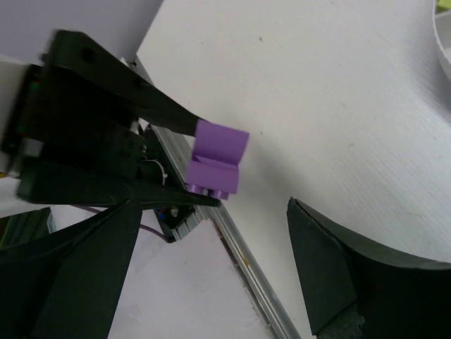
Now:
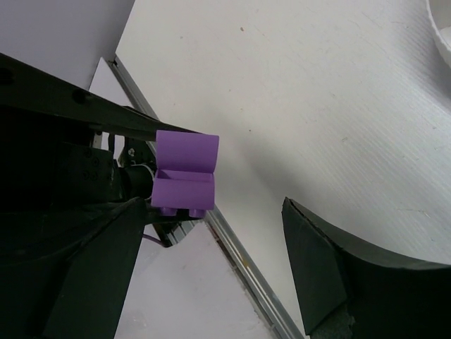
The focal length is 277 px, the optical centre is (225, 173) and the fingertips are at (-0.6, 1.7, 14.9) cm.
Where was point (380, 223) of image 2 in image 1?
[380, 226]
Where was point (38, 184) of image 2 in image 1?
[84, 150]
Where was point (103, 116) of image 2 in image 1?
[152, 102]
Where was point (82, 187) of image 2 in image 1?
[116, 160]
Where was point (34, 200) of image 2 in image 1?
[80, 163]
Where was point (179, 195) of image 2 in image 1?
[209, 176]
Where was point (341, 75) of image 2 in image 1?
[351, 86]
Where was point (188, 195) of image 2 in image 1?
[217, 178]
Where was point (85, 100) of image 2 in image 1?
[141, 86]
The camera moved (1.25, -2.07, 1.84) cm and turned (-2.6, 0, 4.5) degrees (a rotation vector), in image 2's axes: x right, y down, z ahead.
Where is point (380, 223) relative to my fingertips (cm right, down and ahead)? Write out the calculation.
In image 1: (380, 226)
Lens distortion: small
Corrected for the turn = (380, 226) rotated by (2.6, 0, -4.5) degrees = (382, 201)
Parallax in y = 201 - 223 = -22 px
Pixels from centre = 201 - 173 = 28 px
Depth = (focal length * move down - pixels from centre * move ahead) / parallax = (277 * (-2.07) - 28 * 1.84) / (-22) = (-573.39 - 51.52) / (-22) = -624.91 / (-22) = 28.4 cm
Right of the camera ~ 16.1 cm
Down from the camera ~ 5.2 cm
Offset = (right, down, depth) - fingertips = (16.1, 5.2, 28.4) - (-0.6, 1.7, 14.9) = (16.7, 3.5, 13.5) cm
If I closed now, would that point be between the fingertips? no
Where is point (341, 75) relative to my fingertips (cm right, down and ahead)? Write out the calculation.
In image 1: (351, 86)
Lens distortion: small
Corrected for the turn = (351, 86) rotated by (2.6, 0, -4.5) degrees = (345, 62)
Parallax in y = 62 - 75 = -13 px
Pixels from centre = 62 - 173 = -111 px
Depth = (focal length * move down - pixels from centre * move ahead) / parallax = (277 * (-2.07) - (-111) * 1.84) / (-13) = (-573.39 - (-204.24)) / (-13) = -369.15 / (-13) = 28.4 cm
Right of the camera = (x - centre x) * depth / focal length = (341 - 225) * 28.4 / 277 = 11.9 cm
Down from the camera = (y - centre y) * depth / focal length = (75 - 173) * 28.4 / 277 = -10.0 cm
Offset = (right, down, depth) - fingertips = (11.9, -10.0, 28.4) - (-0.6, 1.7, 14.9) = (12.5, -11.7, 13.5) cm
If I closed now, would that point be between the fingertips? no
